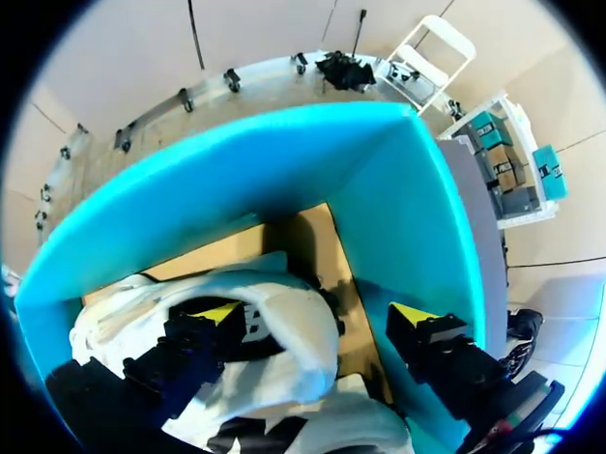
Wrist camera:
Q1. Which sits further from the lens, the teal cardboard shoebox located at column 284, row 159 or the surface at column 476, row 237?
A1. Depth comparison of the surface at column 476, row 237 and the teal cardboard shoebox located at column 284, row 159: the farther is the surface at column 476, row 237.

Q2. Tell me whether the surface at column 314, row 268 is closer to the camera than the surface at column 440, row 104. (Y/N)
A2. Y

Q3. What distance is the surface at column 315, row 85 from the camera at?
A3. The surface at column 315, row 85 appears at a camera distance of 114.4 centimetres.

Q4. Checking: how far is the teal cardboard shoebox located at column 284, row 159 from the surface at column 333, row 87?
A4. The actual distance between the teal cardboard shoebox located at column 284, row 159 and the surface at column 333, row 87 is close to 145.7 centimetres.

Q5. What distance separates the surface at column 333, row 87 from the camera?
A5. The surface at column 333, row 87 sits 116.5 centimetres from the camera.

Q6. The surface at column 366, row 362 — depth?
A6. The distance between the lens and the surface at column 366, row 362 is 17.9 centimetres.

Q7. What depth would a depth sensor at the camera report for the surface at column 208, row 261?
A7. The depth of the surface at column 208, row 261 is 17.2 centimetres.

